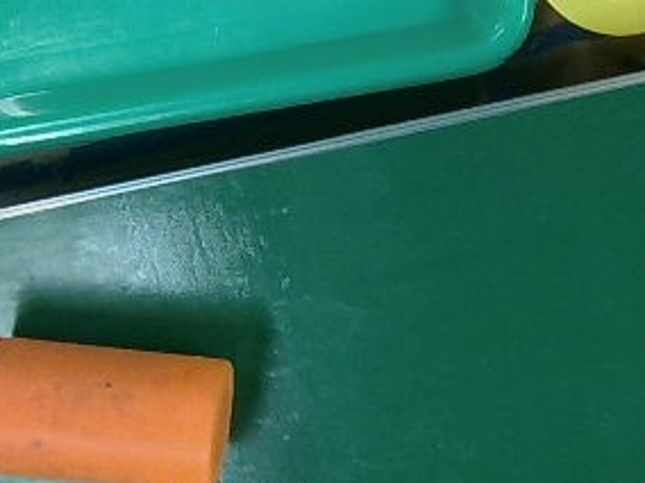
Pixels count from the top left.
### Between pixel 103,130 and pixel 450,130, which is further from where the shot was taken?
Pixel 103,130

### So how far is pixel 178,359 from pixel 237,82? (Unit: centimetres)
About 11 cm

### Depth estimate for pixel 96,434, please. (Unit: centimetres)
About 37 cm

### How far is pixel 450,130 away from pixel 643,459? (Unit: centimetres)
About 14 cm

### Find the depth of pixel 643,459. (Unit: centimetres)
About 38 cm

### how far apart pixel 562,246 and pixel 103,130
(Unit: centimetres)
About 18 cm

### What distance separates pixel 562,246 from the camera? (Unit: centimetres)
About 37 cm

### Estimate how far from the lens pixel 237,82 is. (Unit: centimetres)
About 41 cm

